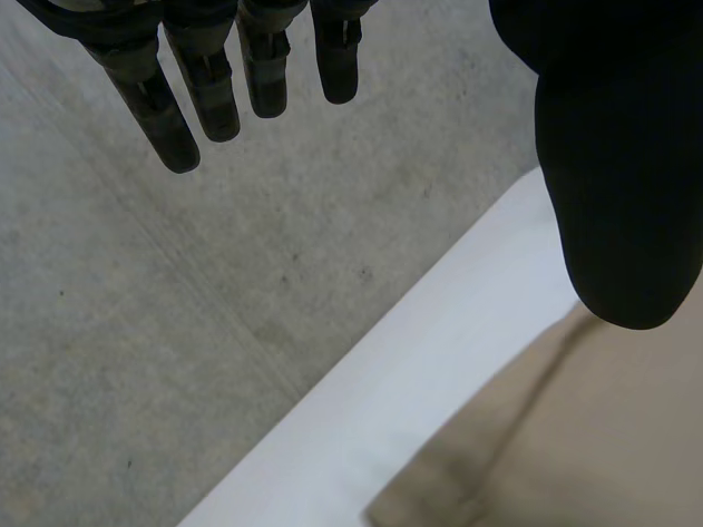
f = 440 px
### What's the z-distance of the spot at pixel [84, 173] from the camera?
Options: 45.5 inches | 22.6 inches
22.6 inches

### Judging from the image, how far is the spot at pixel [13, 471] from the spot at pixel [84, 173]?
Options: 21.7 inches | 14.5 inches
14.5 inches

### Which is nearer to us in this shot, the spot at pixel [29, 316] or the spot at pixel [262, 203]?
Options: the spot at pixel [262, 203] | the spot at pixel [29, 316]
the spot at pixel [29, 316]

### Camera-to-spot at pixel [108, 340] range?
Options: 21.8 inches | 13.8 inches | 8.7 inches | 34.5 inches
21.8 inches

